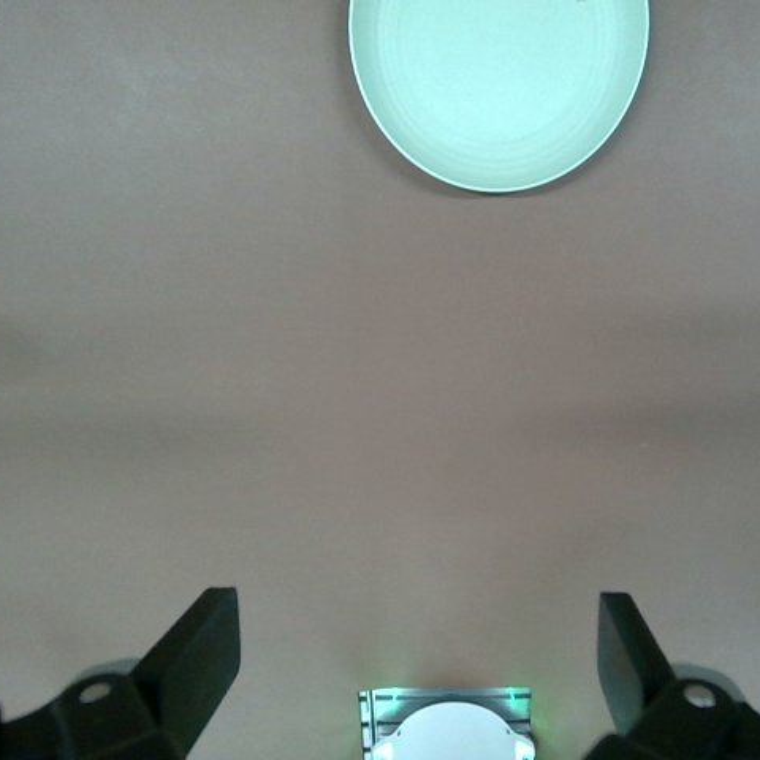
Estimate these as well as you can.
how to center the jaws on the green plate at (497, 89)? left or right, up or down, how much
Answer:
1.6 in right, 10.0 in up
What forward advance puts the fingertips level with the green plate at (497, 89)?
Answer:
approx. 13.8 in
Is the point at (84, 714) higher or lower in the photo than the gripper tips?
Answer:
lower
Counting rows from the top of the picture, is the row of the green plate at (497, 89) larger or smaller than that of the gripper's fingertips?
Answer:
smaller
